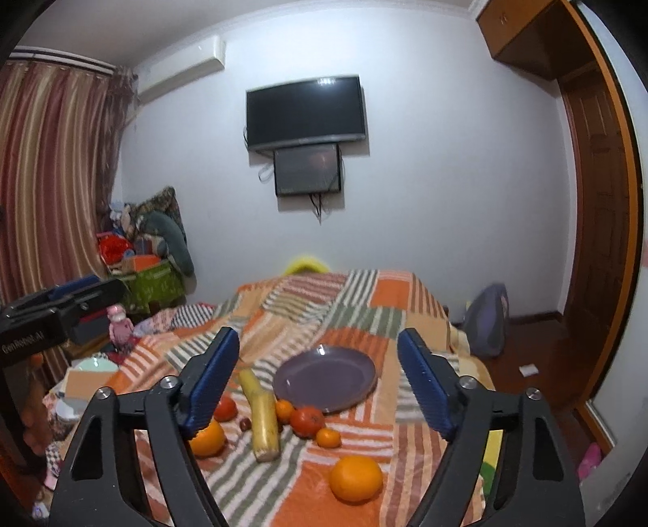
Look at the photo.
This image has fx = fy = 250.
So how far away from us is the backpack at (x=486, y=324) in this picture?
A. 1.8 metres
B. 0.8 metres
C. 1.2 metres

C.

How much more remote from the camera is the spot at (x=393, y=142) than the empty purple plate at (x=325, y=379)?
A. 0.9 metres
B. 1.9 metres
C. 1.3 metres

A.

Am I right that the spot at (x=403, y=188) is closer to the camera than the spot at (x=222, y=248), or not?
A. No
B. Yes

B.

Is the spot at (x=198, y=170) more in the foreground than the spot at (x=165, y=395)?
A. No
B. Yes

A.

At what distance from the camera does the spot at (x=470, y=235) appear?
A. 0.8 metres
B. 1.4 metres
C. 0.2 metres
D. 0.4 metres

B.

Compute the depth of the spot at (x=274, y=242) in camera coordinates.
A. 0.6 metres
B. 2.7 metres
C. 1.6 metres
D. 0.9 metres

C.

